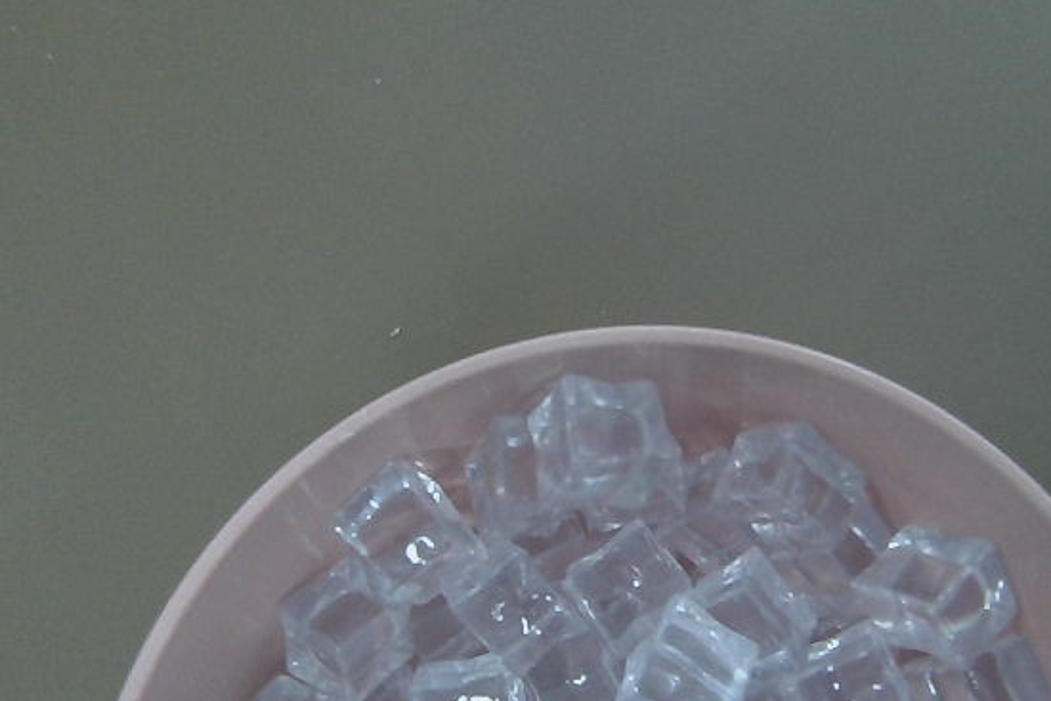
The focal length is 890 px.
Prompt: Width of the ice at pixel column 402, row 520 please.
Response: 2.1 centimetres.

